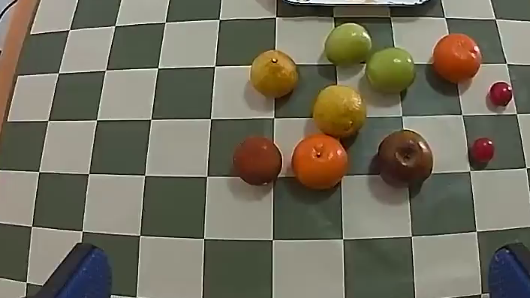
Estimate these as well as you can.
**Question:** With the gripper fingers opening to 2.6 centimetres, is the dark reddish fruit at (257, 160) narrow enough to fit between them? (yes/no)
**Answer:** No

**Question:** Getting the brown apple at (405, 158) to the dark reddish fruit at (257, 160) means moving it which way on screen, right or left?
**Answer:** left

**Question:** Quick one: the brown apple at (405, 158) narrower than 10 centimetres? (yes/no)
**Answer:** Yes

